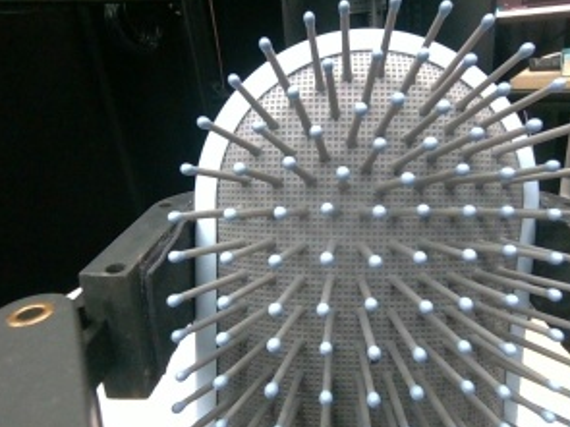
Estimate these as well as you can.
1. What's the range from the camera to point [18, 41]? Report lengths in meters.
0.965 m
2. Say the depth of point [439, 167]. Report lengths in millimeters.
85 mm
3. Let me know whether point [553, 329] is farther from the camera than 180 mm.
Nope
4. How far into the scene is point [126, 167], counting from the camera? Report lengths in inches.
49.0 in
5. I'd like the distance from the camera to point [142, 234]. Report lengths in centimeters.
8.5 cm
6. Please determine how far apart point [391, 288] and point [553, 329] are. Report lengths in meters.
0.032 m
